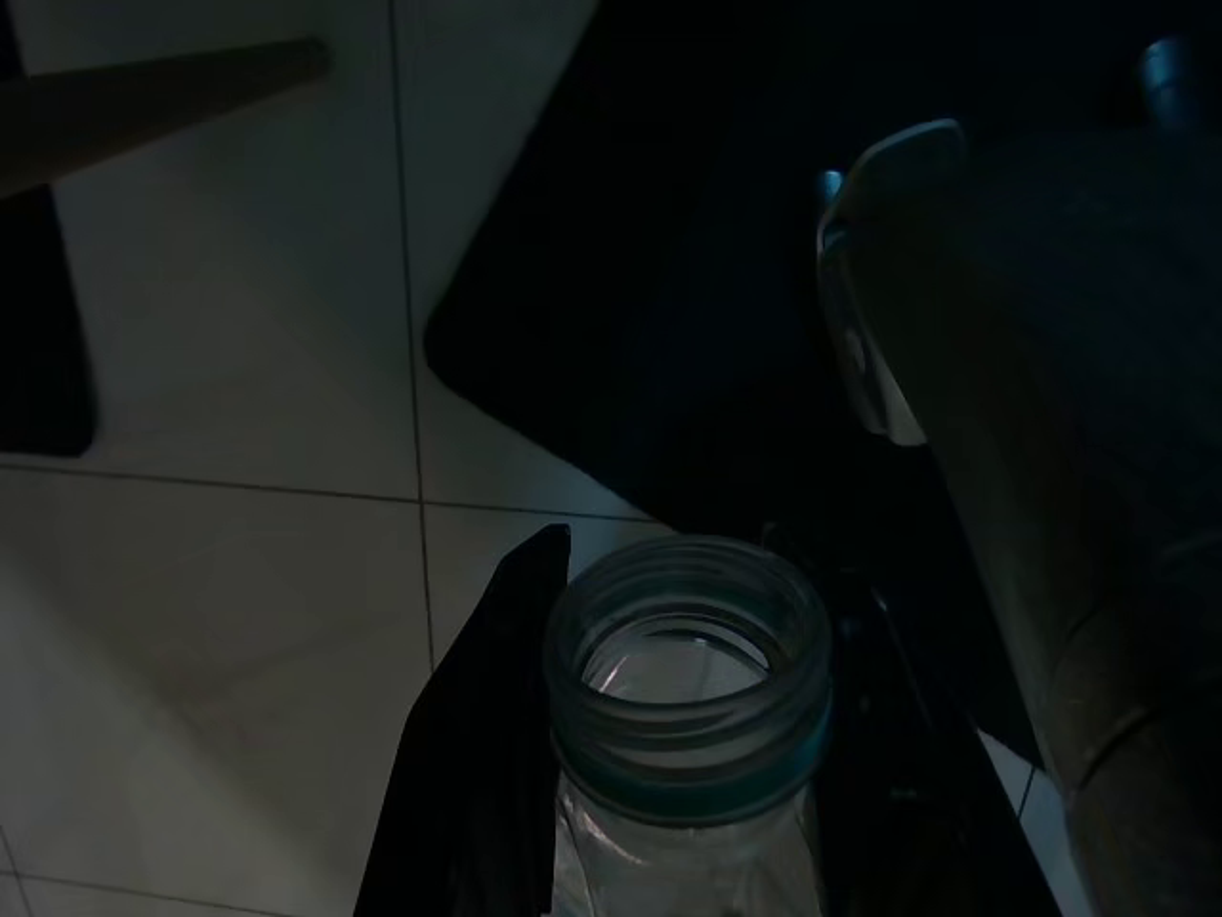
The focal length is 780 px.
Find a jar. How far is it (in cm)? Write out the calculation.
Pixel: (701, 812)
Endpoints: (552, 726), (827, 726)
Size in the image = 827 − 552 = 275 px
Physical size ≈ 2.5 cm
Distance = focal length × physical size ÷ size in the image = 780 × 2.5 ÷ 275 = 7.1 cm
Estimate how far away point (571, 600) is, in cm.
8.4
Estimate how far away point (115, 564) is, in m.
0.807
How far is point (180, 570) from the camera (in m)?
0.802
